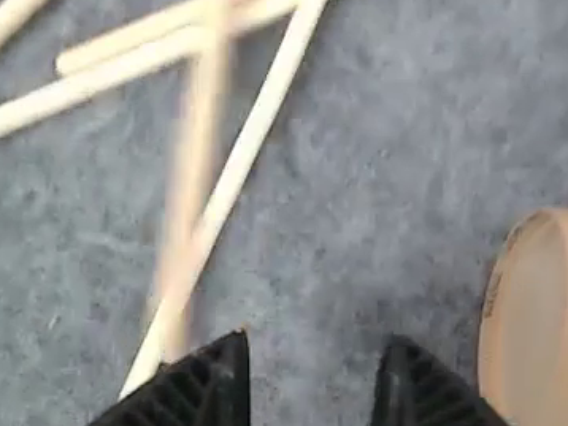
- Quick one: depth of the spot at 235,281? [centimeters]
- about 17.8 cm
- How much distance separates the camera from the spot at 530,201? [centimeters]
- about 18.7 cm
- i need the depth for the stick at 262,135
[centimeters]
- about 16.9 cm
- Less than 8 cm between the lens and the spot at 56,249?
- no
- Tell me how far it is between the spot at 445,296 and the spot at 38,124. [centimeters]
- about 10.9 cm
- What distance separates the spot at 38,124 from the camera? [centimeters]
- about 17.0 cm
